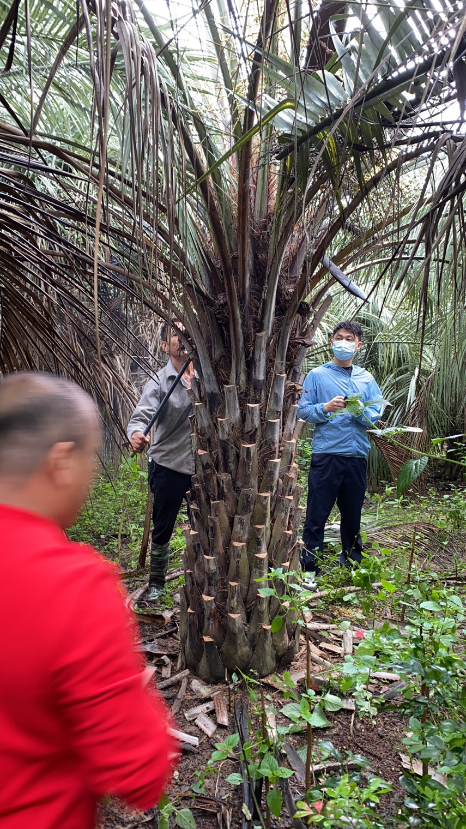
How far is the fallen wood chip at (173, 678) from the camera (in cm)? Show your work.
Edges: (157, 687), (189, 672)
Actual size ≈ 15.8 cm
Size in pixels = √((189 − 157)² + (687 − 672)²) = 35 px
Focal length ≈ 580 px
Depth = focal length × actual size ÷ size in pixels = 580 × 15.8 ÷ 35 = 261.8 cm
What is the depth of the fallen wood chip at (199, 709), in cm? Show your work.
Edges: (185, 717), (213, 703)
Actual size ≈ 13.2 cm
Size in pixels = √((213 − 185)² + (717 − 703)²) = 31 px
Depth = focal length × actual size ÷ size in pixels = 580 × 13.2 ÷ 31 = 247.0 cm
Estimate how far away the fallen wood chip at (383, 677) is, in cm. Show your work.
Edges: (370, 673), (400, 679)
Actual size ≈ 13.7 cm
Size in pixels = √((400 − 370)² + (679 − 673)²) = 31 px
Depth = focal length × actual size ÷ size in pixels = 580 × 13.7 ÷ 31 = 256.3 cm
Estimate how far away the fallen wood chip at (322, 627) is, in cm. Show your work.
Edges: (306, 626), (337, 628)
Actual size ≈ 16.4 cm
Size in pixels = √((337 − 306)² + (628 − 626)²) = 31 px
Depth = focal length × actual size ÷ size in pixels = 580 × 16.4 ÷ 31 = 306.8 cm
